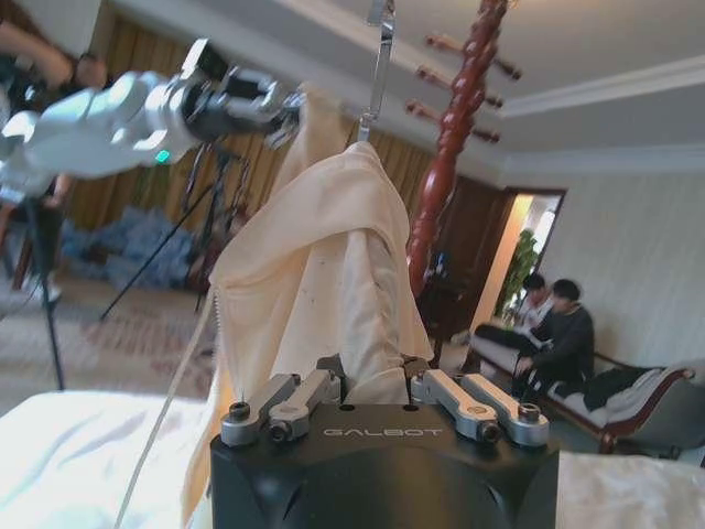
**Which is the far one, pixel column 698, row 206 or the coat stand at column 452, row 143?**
Pixel column 698, row 206.

